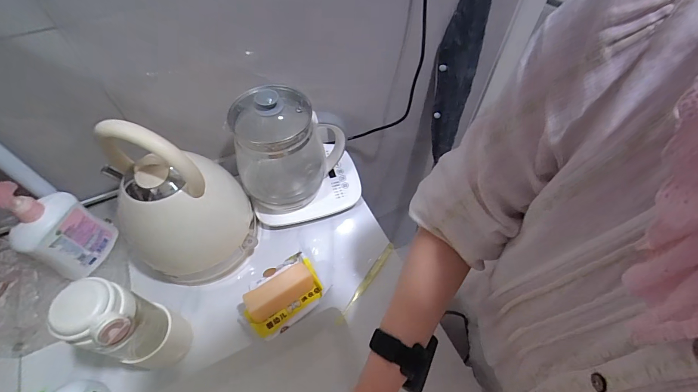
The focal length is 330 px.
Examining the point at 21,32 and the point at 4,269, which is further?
the point at 4,269

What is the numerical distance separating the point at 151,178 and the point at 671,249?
50.7cm

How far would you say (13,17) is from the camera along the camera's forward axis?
0.375 metres

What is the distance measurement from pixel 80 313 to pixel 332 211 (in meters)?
0.385

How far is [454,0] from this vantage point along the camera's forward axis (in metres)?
0.671

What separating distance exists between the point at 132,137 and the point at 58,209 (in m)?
0.215

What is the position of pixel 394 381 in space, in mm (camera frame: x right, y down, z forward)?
(49, 200, 359)

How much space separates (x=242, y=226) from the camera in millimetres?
579

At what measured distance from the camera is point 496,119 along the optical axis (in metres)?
0.272

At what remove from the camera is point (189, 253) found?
530 millimetres

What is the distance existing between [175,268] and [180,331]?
3.80 inches

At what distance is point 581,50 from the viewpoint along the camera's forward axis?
0.681 feet

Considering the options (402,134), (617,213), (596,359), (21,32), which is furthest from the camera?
(402,134)

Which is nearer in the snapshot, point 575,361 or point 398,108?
point 575,361

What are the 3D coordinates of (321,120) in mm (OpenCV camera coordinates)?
(-43, -120, 528)

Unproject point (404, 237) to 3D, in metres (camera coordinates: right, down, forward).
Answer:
(0.239, 0.178, 1.435)

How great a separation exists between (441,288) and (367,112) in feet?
1.542

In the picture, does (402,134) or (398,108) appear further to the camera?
(402,134)

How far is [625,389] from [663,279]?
10.4 centimetres

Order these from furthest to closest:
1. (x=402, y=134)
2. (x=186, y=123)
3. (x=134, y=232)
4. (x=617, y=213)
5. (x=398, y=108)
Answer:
(x=402, y=134), (x=398, y=108), (x=186, y=123), (x=134, y=232), (x=617, y=213)

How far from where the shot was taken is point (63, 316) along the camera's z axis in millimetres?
338

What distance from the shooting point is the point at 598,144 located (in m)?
0.203

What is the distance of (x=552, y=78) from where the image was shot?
0.224m
